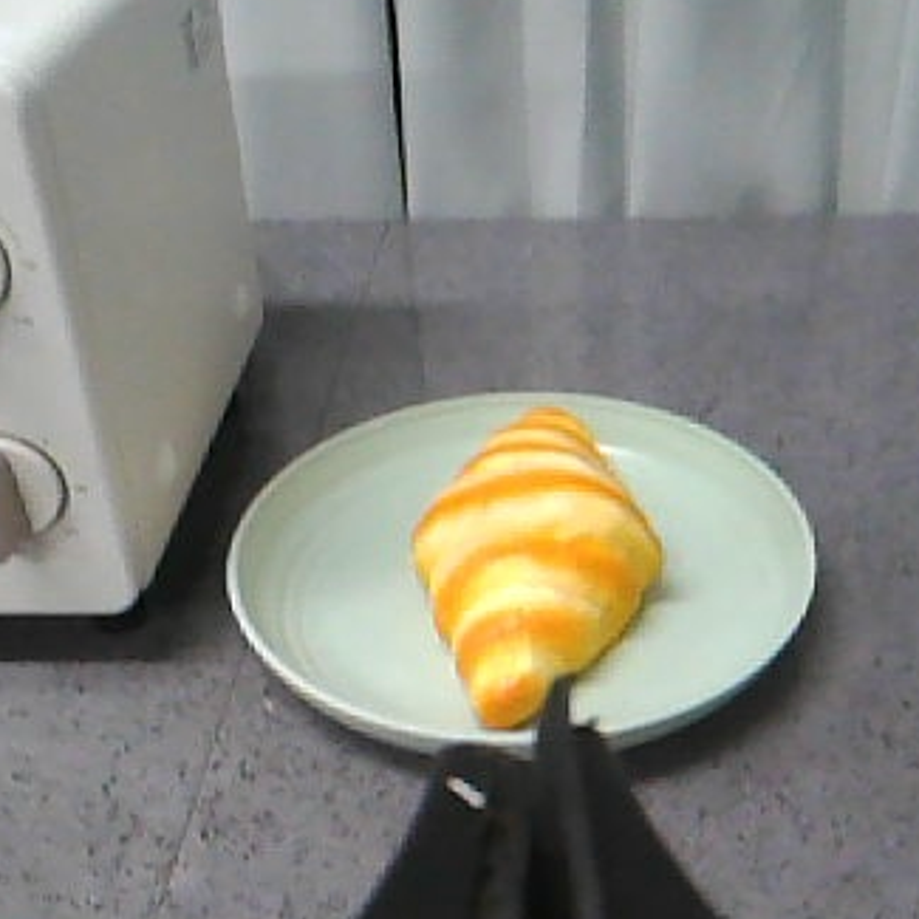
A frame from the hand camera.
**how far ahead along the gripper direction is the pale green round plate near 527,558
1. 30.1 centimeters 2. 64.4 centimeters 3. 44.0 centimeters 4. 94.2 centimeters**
1

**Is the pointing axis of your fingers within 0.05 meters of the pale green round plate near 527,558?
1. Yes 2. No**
2

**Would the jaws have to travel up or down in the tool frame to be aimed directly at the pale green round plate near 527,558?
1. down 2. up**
1

